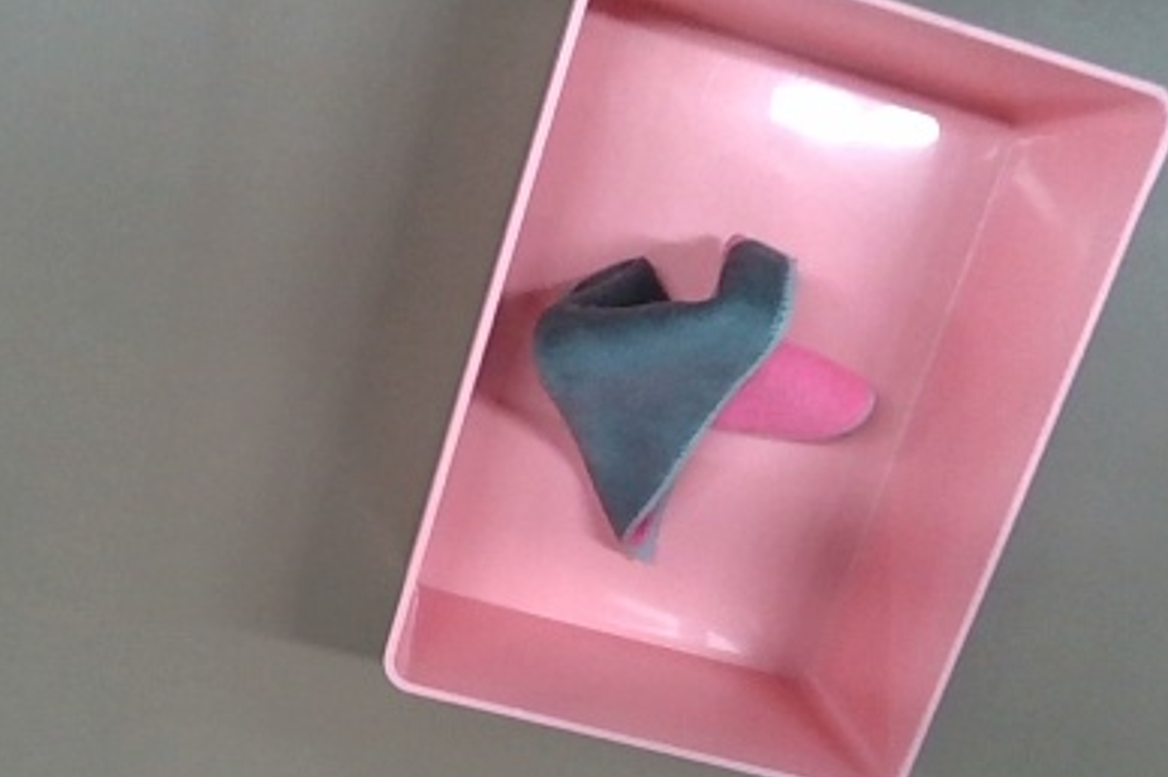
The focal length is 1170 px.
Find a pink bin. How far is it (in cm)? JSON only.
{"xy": [952, 176], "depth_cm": 55.7}
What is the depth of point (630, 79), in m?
0.540
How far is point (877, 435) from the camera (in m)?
0.588
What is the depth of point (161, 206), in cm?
54.4
